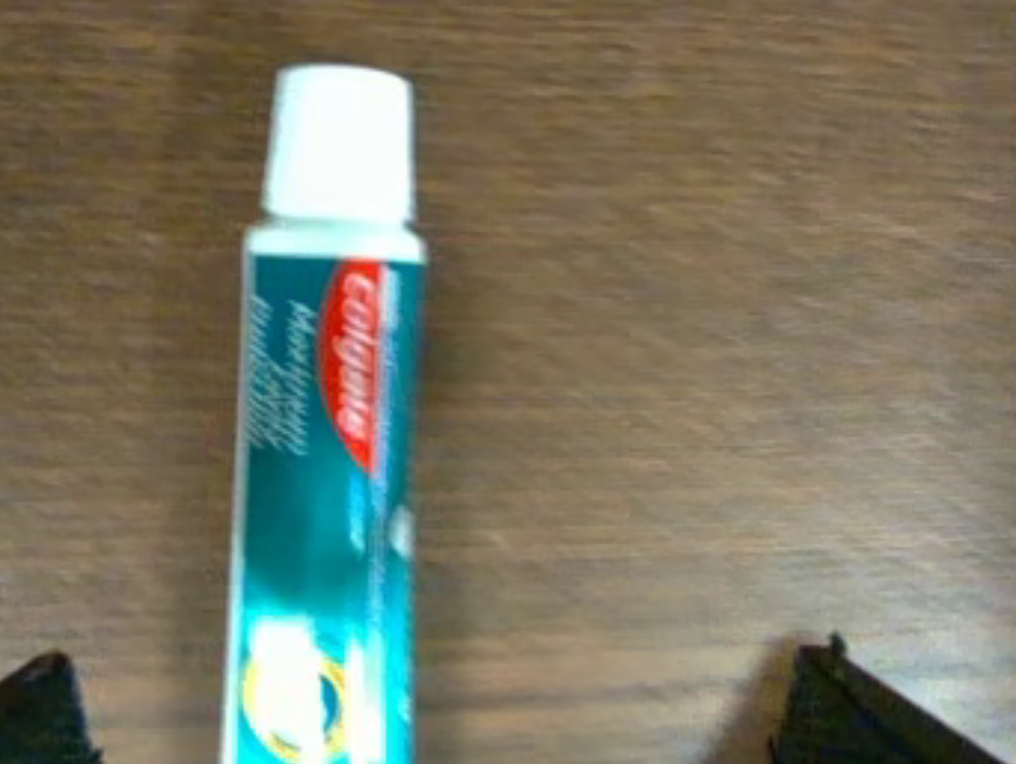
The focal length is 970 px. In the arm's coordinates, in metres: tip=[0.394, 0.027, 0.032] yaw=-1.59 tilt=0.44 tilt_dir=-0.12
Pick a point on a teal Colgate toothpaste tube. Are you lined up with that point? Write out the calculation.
Teal Colgate toothpaste tube: at (316, 691)
Where the gripper would land: (425, 625)
Gap right in the image ~ -0.014 m
Gap up in the image ~ -0.007 m
Image right, in the arm's axes = (cos(yaw), sin(yaw)) = (cos(-1.59), sin(-1.59)) = (-0.019, -1.000)
Image up, in the arm's axes = (-sin(yaw), cos(yaw)) = (1.000, -0.019)
Move = gap right * image right + gap up * image up = -0.014 * (-0.019, -1.000) + (-0.007) * (1.000, -0.019) = (-0.007, 0.014) m
Target = tip + move = (0.394, 0.027) + (-0.007, 0.014) = (0.387, 0.041) m
Length of the move = sqrt((-0.007)**2 + 0.014**2) = 0.016 m
Lined up (within 0.02 m)? 0.016 < 0.02, so yes
